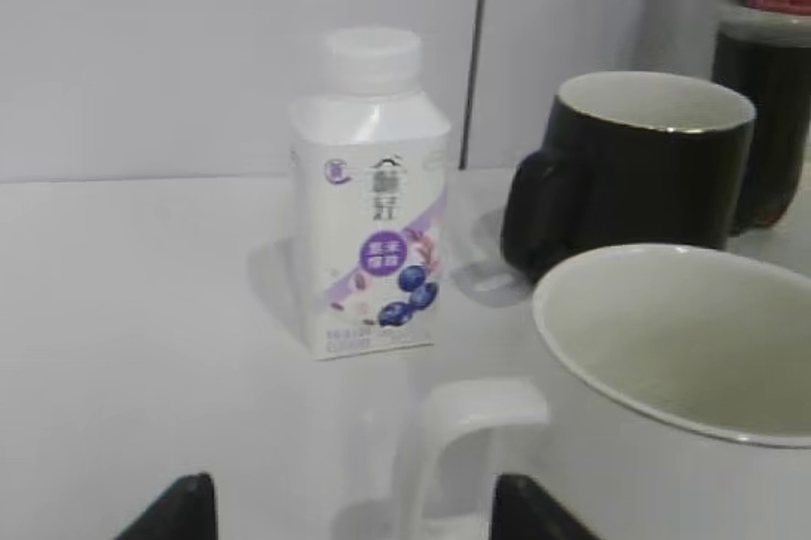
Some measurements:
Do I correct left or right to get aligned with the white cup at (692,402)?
Right
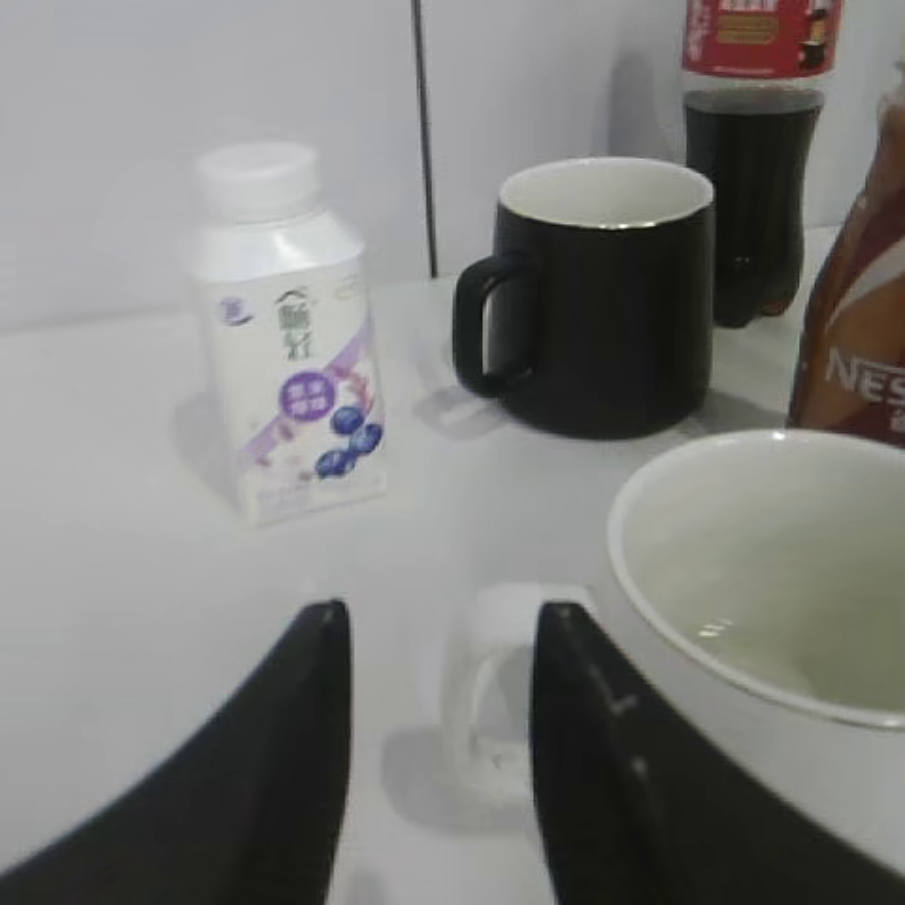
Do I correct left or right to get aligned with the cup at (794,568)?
Right
